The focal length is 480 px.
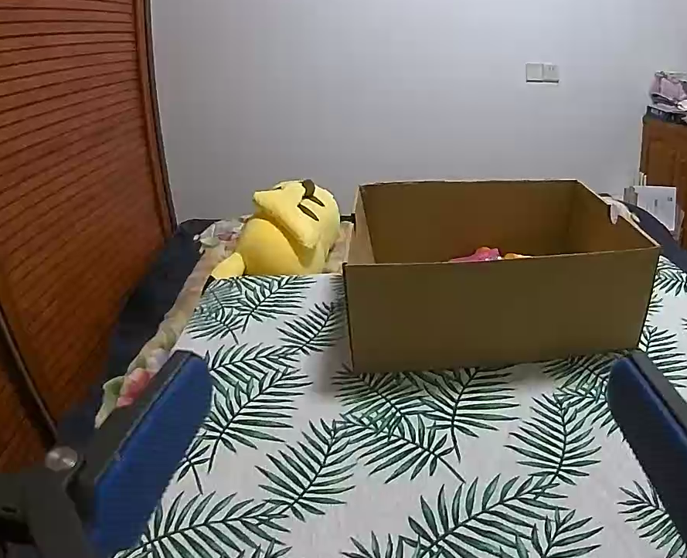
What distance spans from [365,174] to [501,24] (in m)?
0.961

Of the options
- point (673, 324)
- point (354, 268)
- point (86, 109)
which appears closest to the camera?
point (354, 268)

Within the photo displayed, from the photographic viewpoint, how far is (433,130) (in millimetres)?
2106

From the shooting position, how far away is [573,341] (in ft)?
1.417

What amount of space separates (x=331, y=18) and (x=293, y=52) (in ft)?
0.767

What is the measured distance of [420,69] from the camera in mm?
1971

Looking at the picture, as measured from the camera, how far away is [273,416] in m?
0.416

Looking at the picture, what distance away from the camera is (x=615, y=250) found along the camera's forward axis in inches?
18.65

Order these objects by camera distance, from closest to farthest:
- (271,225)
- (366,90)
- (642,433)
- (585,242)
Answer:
(642,433) → (585,242) → (271,225) → (366,90)

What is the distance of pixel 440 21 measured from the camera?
1.861m

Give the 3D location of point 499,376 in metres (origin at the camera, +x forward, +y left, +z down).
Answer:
(0.437, -0.148, 0.098)

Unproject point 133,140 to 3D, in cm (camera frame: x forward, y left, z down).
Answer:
(110.1, 55.1, -33.5)

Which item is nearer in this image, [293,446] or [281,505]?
[281,505]

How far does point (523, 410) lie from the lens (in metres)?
0.390

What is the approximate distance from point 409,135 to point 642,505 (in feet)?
6.688

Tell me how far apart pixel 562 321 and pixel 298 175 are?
6.397 ft

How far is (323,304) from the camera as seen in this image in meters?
0.586

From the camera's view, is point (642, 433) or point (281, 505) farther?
point (281, 505)

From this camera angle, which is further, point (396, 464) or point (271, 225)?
point (271, 225)

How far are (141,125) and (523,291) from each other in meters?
1.098

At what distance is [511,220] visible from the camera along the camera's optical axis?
61.0 cm

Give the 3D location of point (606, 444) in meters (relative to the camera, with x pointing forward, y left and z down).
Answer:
(0.337, -0.212, 0.146)

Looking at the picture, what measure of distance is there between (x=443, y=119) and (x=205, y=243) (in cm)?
129.9
